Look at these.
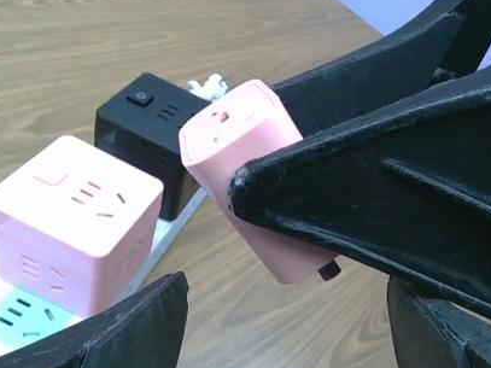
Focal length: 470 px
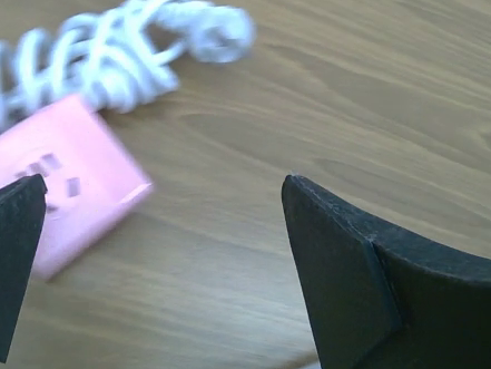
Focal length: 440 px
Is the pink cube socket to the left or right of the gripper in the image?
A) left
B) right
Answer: A
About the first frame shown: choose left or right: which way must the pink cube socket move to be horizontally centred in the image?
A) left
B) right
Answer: B
